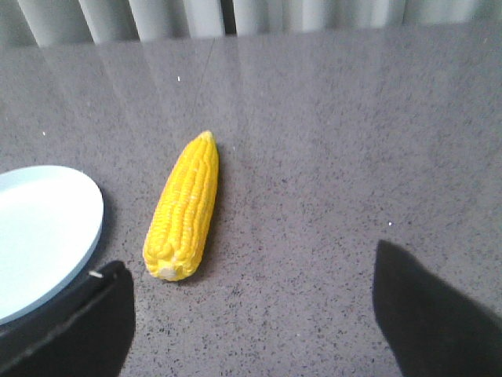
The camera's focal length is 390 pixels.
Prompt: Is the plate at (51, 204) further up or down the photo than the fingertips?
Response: Up.

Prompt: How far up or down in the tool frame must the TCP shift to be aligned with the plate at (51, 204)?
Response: Down 9.6 cm.

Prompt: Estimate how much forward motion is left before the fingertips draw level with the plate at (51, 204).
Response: 27.2 cm.

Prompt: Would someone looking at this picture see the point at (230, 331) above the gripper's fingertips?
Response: No.

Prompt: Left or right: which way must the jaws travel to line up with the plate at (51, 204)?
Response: Left.

